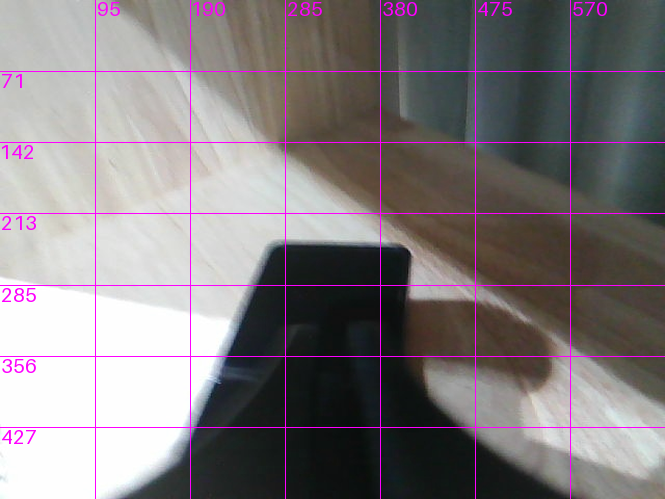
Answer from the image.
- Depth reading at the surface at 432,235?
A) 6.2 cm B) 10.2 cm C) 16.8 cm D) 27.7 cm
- D) 27.7 cm
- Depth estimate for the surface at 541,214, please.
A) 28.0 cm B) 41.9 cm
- A) 28.0 cm
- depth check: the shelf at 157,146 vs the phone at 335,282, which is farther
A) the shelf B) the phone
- A) the shelf
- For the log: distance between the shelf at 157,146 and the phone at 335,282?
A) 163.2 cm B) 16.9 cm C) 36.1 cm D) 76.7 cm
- B) 16.9 cm
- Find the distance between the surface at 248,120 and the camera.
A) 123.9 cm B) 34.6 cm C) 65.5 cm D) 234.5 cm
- B) 34.6 cm
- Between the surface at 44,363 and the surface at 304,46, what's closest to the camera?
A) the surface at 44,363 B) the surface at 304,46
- A) the surface at 44,363
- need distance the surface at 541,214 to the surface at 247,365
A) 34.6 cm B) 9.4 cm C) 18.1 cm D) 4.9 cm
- C) 18.1 cm
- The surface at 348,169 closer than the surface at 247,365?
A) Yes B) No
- B) No
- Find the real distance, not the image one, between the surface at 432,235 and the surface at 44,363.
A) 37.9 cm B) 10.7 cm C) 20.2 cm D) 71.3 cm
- C) 20.2 cm
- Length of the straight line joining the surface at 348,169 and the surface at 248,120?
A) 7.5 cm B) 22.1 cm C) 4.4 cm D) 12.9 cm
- A) 7.5 cm
